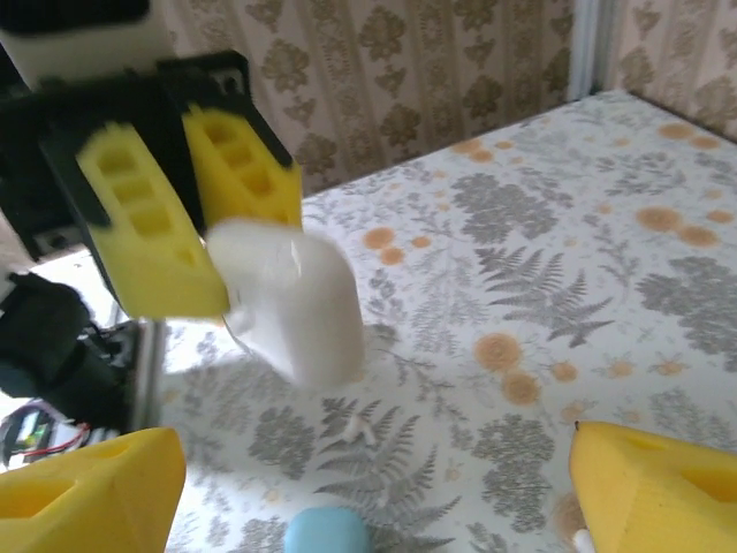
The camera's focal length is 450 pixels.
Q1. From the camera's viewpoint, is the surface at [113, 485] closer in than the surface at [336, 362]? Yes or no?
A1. yes

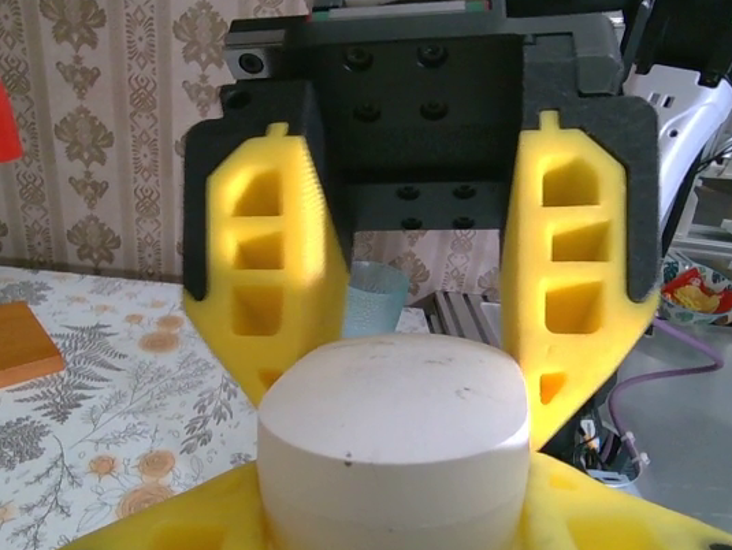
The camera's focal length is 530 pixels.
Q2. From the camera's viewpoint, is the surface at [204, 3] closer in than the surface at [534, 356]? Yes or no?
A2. no

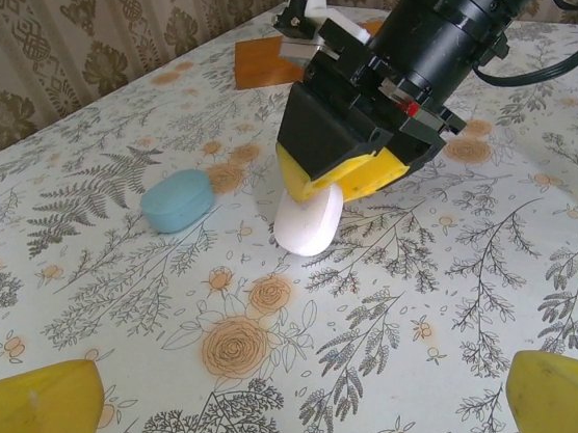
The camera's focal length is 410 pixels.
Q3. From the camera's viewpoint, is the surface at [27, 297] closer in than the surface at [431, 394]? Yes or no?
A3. no

